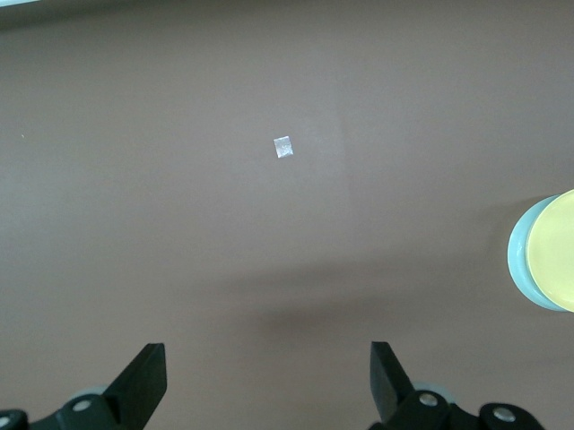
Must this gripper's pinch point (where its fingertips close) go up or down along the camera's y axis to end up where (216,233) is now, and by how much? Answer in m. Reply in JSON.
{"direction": "up", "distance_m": 0.039}

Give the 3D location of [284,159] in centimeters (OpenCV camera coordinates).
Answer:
(-0.8, -9.1, 53.6)

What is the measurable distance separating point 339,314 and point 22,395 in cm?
55.4

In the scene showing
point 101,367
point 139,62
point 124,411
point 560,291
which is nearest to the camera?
point 124,411

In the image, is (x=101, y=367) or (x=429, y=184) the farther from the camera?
(x=101, y=367)

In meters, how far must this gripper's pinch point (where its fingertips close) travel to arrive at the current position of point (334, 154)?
0.41

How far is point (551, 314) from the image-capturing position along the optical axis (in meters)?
0.53

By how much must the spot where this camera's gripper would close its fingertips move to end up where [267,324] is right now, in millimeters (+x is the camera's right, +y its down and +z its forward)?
(-25, 107, 390)

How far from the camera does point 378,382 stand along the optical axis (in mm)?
136

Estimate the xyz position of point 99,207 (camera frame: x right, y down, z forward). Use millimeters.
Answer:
(-309, -19, 559)

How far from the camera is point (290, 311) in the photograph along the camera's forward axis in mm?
550

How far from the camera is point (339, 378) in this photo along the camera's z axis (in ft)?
1.81

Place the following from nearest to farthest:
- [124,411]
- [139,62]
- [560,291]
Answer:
[124,411] < [560,291] < [139,62]

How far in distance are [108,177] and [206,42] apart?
0.865 feet

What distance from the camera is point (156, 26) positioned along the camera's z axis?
1.759 ft

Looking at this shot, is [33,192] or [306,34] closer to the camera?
[306,34]

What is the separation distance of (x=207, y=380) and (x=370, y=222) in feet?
1.21

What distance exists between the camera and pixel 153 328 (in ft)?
1.86

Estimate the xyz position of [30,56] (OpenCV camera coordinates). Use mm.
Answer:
(-415, -259, 551)

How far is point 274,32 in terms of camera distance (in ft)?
1.72

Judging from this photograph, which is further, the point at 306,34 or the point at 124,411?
the point at 306,34

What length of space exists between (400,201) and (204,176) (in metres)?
0.30

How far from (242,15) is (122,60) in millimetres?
201

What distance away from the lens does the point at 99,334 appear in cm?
57.3

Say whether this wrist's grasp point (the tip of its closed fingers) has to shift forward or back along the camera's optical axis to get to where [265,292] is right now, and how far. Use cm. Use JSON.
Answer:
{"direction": "forward", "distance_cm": 38.6}

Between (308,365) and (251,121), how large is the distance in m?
0.40

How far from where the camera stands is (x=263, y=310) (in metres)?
0.55
